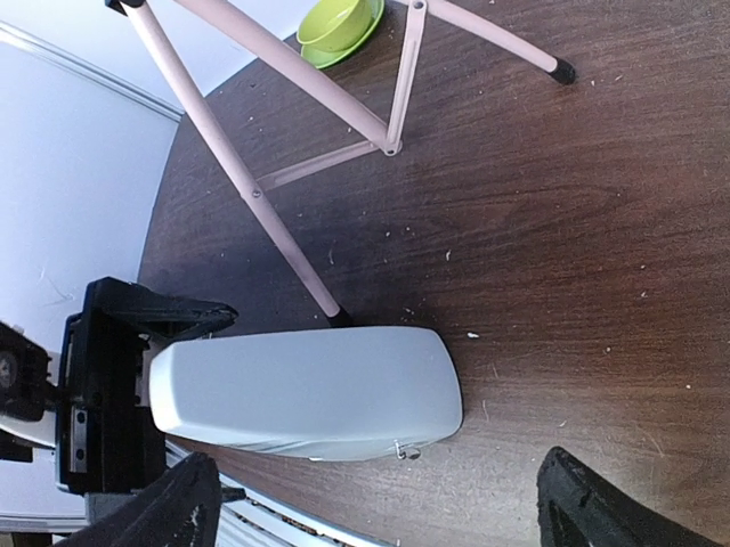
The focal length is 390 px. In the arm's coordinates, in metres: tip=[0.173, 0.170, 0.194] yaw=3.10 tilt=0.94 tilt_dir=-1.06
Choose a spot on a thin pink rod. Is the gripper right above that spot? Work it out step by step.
Thin pink rod: pixel (145, 23)
Where the gripper would land: (538, 424)
Gap right in the image ≈ -0.097 m
Gap up in the image ≈ 0.204 m
Image right, in the arm's axes = (cos(yaw), sin(yaw)) = (cos(3.10), sin(3.10)) = (-0.999, 0.042)
Image up, in the arm's axes = (-sin(yaw), cos(yaw)) = (-0.042, -0.999)
Move = gap right × image right + gap up × image up = -0.097 × (-0.999, 0.042) + 0.204 × (-0.042, -0.999) = (0.088, -0.208) m
Goal = tip + move = (0.173, 0.170) + (0.088, -0.208) = (0.261, -0.038) m
Length of the move = √(0.088² + (-0.208)²) = 0.226 m
Lined up (within 0.02 m)? 0.226 ≥ 0.02, so no
